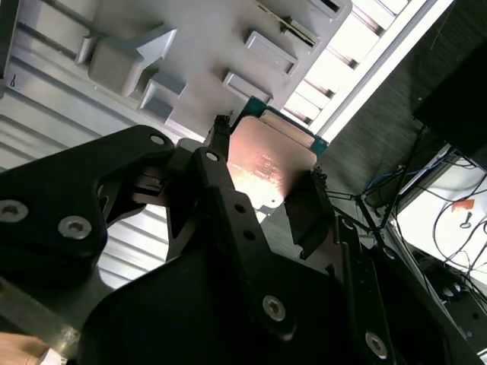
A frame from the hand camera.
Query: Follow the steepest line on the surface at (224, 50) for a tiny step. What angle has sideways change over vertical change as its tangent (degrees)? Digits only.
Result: 90
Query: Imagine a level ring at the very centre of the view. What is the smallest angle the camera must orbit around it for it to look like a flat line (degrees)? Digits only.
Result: 57
